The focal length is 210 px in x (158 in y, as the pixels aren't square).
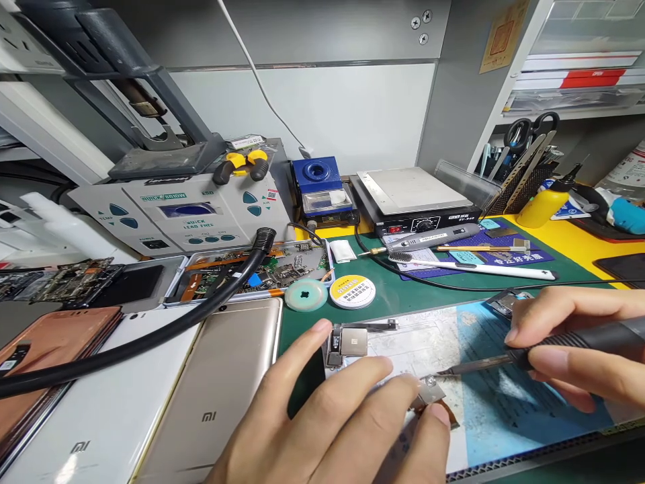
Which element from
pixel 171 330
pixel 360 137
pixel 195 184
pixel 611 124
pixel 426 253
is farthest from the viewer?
pixel 360 137

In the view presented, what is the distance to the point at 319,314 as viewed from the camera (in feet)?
0.754

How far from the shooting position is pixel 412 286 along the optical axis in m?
0.232

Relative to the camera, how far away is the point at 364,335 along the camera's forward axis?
0.514ft

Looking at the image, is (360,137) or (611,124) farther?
(360,137)

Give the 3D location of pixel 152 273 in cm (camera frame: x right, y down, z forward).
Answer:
(-20.6, 5.1, 30.3)

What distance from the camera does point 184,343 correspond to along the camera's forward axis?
0.213m

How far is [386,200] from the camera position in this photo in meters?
0.306

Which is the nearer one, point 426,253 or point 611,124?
point 426,253

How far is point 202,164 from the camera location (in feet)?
0.838

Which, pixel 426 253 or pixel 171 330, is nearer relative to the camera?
pixel 171 330

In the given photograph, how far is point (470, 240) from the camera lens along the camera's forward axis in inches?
10.85

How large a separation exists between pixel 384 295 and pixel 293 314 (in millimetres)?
101

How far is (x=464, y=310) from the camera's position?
0.166 metres

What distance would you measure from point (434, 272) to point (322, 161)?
26.8 cm

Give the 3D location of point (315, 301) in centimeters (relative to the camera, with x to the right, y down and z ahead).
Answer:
(-0.6, 8.2, 22.8)

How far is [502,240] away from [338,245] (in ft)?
0.765

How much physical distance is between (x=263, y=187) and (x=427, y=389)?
26.3 cm

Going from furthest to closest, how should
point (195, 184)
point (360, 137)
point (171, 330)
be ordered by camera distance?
point (360, 137), point (195, 184), point (171, 330)

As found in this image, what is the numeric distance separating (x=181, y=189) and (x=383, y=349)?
0.889 ft

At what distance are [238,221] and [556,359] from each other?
29.8 centimetres

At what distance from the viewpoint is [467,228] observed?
268 mm

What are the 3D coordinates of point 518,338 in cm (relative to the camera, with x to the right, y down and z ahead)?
(10.4, 6.8, 9.9)
